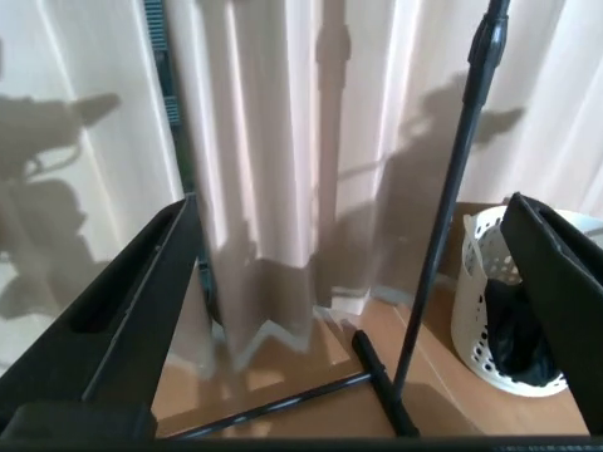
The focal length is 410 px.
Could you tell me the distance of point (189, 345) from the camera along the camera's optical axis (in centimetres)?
98.3

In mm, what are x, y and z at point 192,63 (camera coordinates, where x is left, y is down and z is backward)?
(147, -222, -568)

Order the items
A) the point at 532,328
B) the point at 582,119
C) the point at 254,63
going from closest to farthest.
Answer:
the point at 254,63 → the point at 532,328 → the point at 582,119

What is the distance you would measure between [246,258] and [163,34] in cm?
47.3

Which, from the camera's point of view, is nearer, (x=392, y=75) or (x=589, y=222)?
(x=392, y=75)

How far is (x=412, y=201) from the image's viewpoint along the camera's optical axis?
3.225 feet

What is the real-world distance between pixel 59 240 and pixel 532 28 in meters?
0.937

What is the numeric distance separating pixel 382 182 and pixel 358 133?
0.451ft

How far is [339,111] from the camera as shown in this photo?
0.754 meters

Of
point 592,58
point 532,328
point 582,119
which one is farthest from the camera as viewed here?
point 582,119

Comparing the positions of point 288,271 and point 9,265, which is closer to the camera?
point 9,265

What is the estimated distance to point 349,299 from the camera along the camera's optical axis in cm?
109.9

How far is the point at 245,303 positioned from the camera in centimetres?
95.8

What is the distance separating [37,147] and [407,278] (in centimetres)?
90.5

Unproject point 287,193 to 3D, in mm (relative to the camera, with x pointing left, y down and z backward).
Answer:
(26, -61, -782)

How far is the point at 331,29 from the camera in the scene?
2.182 feet

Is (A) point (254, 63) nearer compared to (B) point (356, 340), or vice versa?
(A) point (254, 63)

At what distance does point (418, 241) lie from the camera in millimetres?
1057

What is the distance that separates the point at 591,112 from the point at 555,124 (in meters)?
0.103

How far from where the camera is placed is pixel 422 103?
2.702ft

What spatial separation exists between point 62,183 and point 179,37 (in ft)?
0.999

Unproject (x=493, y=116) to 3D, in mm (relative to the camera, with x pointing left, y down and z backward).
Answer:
(-420, -241, -876)

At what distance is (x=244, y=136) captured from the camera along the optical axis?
2.362 feet
